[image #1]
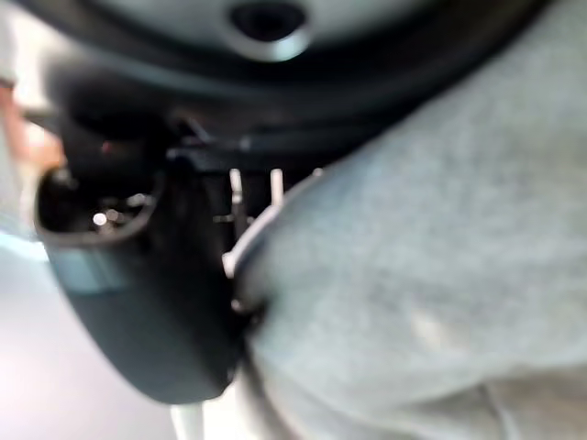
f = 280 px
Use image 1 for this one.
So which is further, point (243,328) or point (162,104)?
point (243,328)

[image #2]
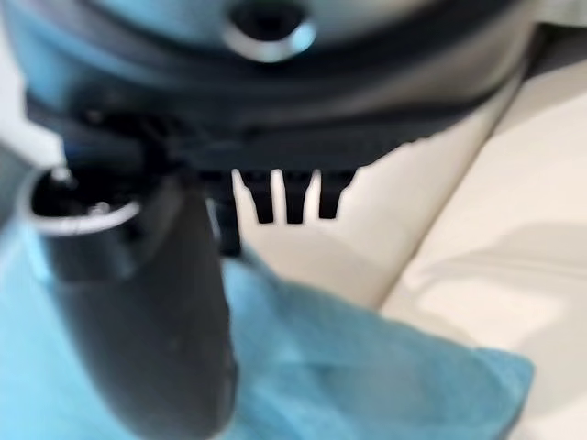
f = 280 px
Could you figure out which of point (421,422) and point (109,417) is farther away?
point (109,417)

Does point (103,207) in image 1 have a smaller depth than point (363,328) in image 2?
yes

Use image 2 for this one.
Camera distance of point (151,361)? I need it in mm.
62 millimetres

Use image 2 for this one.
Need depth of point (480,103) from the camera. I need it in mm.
64 millimetres

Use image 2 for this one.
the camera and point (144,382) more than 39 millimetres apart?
yes

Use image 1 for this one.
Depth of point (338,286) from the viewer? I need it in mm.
60 millimetres

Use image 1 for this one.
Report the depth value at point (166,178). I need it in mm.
55 millimetres

